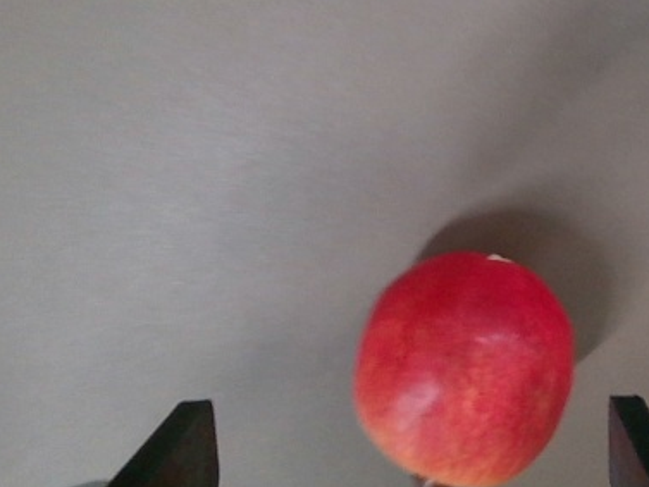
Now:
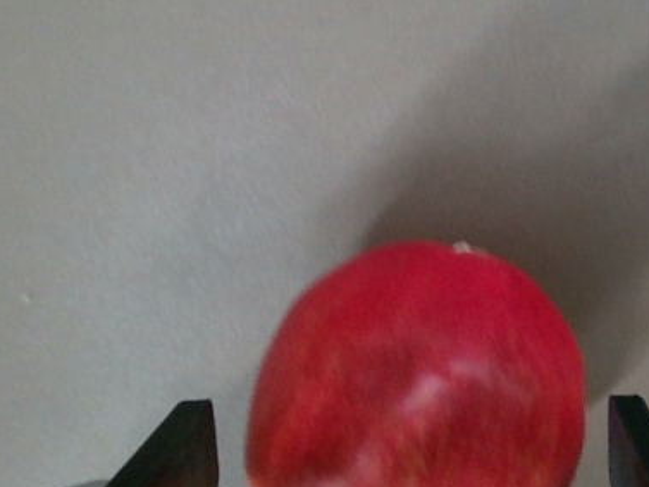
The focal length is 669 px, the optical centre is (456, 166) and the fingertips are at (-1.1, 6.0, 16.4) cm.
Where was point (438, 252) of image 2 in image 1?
[481, 261]
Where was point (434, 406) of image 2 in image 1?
[480, 361]
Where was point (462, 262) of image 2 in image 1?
[496, 268]
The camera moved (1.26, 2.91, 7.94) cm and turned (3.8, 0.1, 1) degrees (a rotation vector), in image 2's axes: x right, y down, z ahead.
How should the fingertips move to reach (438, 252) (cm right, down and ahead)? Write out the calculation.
Same point in image 1: (481, 261)
Lens distortion: small
Corrected for the turn = (481, 261) rotated by (-3.8, -0.1, -1) degrees = (482, 306)
Disparity in y = 306 − 252 = 54 px
Pixels from centre = 306 − 166 = 140 px
Depth = (focal length × move down − pixels from centre × move ahead) / disparity = (669 × 2.91 − 140 × 7.94) / 54 = (1946.79 − 1111.6) / 54 = 835.19 / 54 = 15.5 cm
Right of the camera = (x − centre x) × depth / focal length = (438 − 456) × 15.5 / 669 = -0.4 cm
Down from the camera = (y − centre y) × depth / focal length = (252 − 166) × 15.5 / 669 = 2.0 cm
Offset = (right, down, depth) − fingertips = (-0.4, 2.0, 15.5) − (-1.1, 6.0, 16.4) = (0.7, -4.0, -0.9) cm
Would closing now pinch that exact spot? no
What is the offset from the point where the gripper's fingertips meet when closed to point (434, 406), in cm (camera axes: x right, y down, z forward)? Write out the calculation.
Same point in image 1: (480, 361)
Lens distortion: small
Corrected for the turn = (480, 361) rotated by (-3.8, -0.1, -1) degrees = (483, 410)
Disparity in x = 483 − 434 = 49 px
Pixels from centre = 483 − 456 = 27 px
Depth = (focal length × move right − pixels from centre × move ahead) / disparity = (669 × 1.26 − 27 × 7.94) / 49 = (842.94 − 214.38) / 49 = 628.56 / 49 = 12.8 cm
Right of the camera = (x − centre x) × depth / focal length = (434 − 456) × 12.8 / 669 = -0.4 cm
Down from the camera = (y − centre y) × depth / focal length = (406 − 166) × 12.8 / 669 = 4.6 cm
Offset = (right, down, depth) − fingertips = (-0.4, 4.6, 12.8) − (-1.1, 6.0, 16.4) = (0.7, -1.4, -3.6) cm
Would closing now pinch that exact spot? maybe
